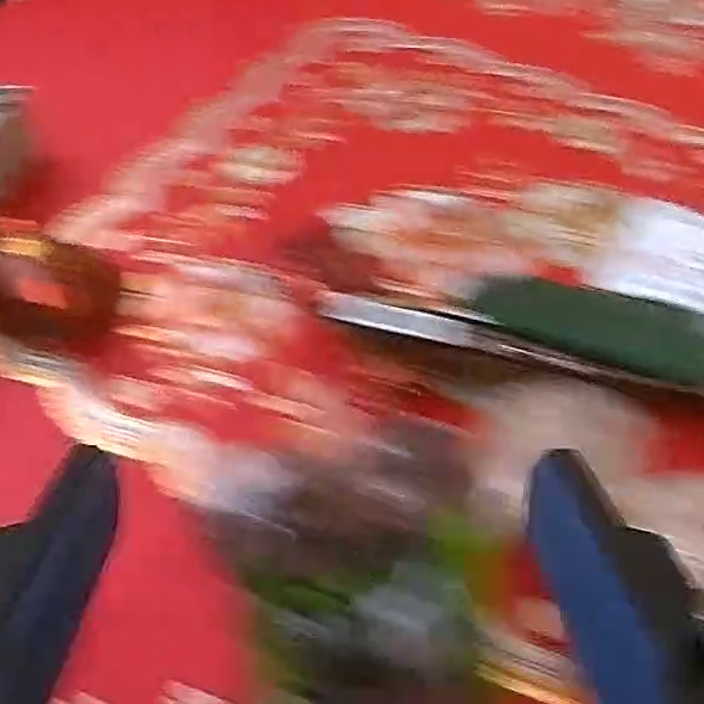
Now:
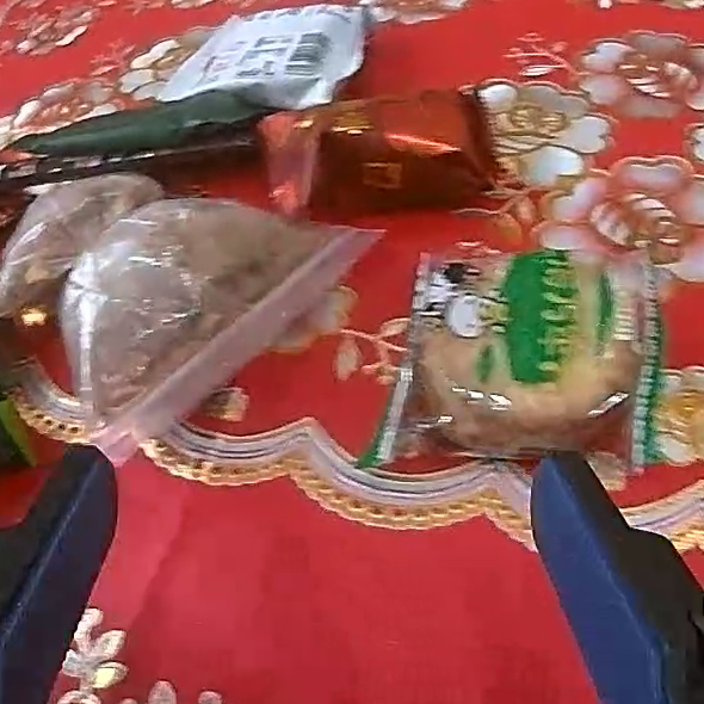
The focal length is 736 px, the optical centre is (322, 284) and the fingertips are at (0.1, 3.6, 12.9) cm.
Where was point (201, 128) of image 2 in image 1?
[693, 371]
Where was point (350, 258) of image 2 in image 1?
out of view
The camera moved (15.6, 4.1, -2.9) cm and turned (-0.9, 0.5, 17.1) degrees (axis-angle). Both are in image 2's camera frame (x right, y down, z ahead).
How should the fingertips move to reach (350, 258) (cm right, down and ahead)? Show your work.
Match in image 1: out of view, so can't triangulate
Depth ~ 21.1 cm
Right of the camera = (x - centre x) * depth / focal length = (350 - 322) * 21.1 / 736 = 0.8 cm
Down from the camera = (y - centre y) * depth / focal length = (258 - 284) * 21.1 / 736 = -0.7 cm
From the fingertips = (right, down, depth) - fingertips = (0.8, -0.7, 21.1) - (0.1, 3.6, 12.9) = (0.7, -4.3, 8.2) cm
If I closed now, would that point be between the fingertips? no
